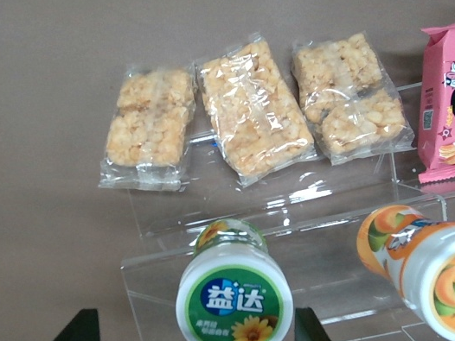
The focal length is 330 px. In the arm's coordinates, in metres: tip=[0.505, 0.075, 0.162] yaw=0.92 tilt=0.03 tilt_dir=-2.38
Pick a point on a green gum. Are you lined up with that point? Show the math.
Green gum: pixel (233, 299)
Spot straight below the gripper: (200, 311)
Gap right in the picture ≈ 0.015 m
Gap up in the picture ≈ 0.007 m
Picture right, in the arm's axes = (cos(yaw), sin(yaw)) = (cos(0.92), sin(0.92)) = (0.606, 0.796)
Picture up, in the arm's axes = (-sin(yaw), cos(yaw)) = (-0.796, 0.606)
Move = gap right × picture right + gap up × picture up = 0.015 × (0.606, 0.796) + 0.007 × (-0.796, 0.606) = (0.004, 0.016) m
New position = tip + move = (0.505, 0.075) + (0.004, 0.016) = (0.509, 0.091) m
Length of the move = √(0.004² + 0.016²) = 0.016 m
Lined up (within 0.02 m)? 0.016 < 0.02, so yes
